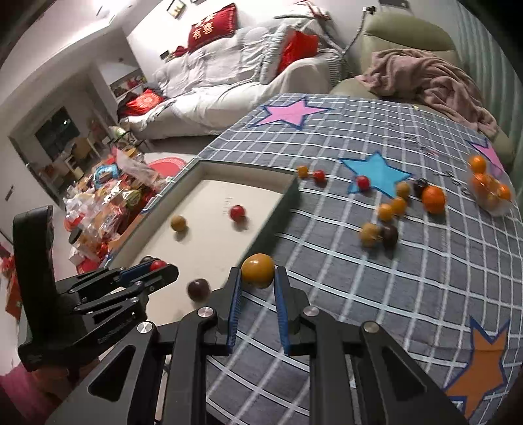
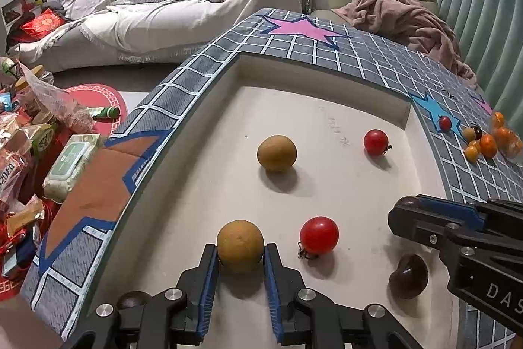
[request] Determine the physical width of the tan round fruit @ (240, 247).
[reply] About 23 millimetres across.
